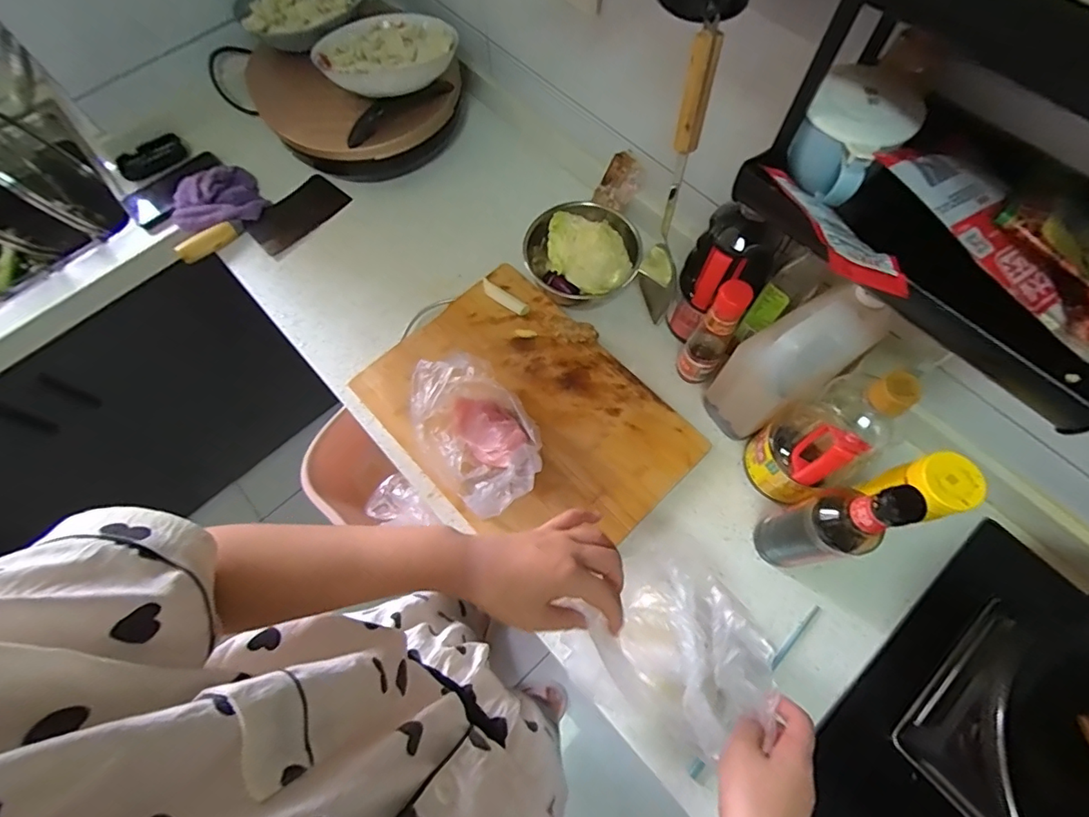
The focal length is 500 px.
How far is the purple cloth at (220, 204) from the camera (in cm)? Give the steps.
Edge pixels: (172, 221), (267, 200)
Physical size ≈ 15.4 cm
Apparent size = sqrt((267 - 172)^2 + (221 - 200)^2) = 97 px
Depth = focal length * physical size / apparent size = 500 * 15.4 / 97 = 79.4 cm
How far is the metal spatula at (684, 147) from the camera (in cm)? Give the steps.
Edge pixels: (712, 0), (652, 321)
Physical size ≈ 33.5 cm
Apparent size = sqrt((712 - 652)^2 + (321 - 0)^2) = 327 px
Depth = focal length * physical size / apparent size = 500 * 33.5 / 327 = 51.2 cm
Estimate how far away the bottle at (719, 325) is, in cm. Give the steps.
Edge pixels: (746, 282), (684, 381)
Physical size ≈ 14.3 cm
Apparent size = sqrt((746 - 684)^2 + (381 - 282)^2) = 117 px
Depth = focal length * physical size / apparent size = 500 * 14.3 / 117 = 61.1 cm
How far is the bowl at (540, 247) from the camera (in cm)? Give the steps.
Edge pixels: (522, 253), (643, 253)
Physical size ≈ 17.4 cm
Apparent size = 643 - 522 = 121 px
Depth = focal length * physical size / apparent size = 500 * 17.4 / 121 = 71.9 cm
